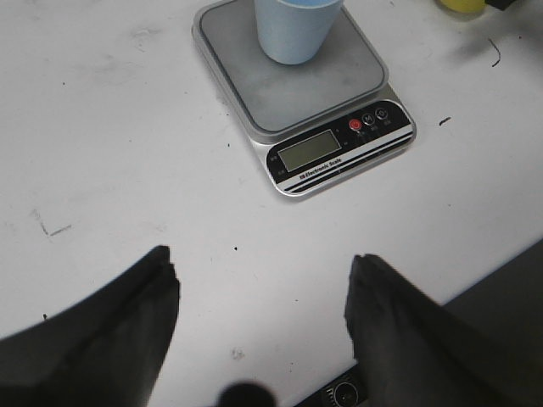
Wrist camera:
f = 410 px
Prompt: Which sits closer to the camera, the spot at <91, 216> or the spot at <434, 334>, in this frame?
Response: the spot at <434, 334>

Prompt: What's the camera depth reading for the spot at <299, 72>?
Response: approx. 37.2cm

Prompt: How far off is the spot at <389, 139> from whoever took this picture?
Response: approx. 37.6cm

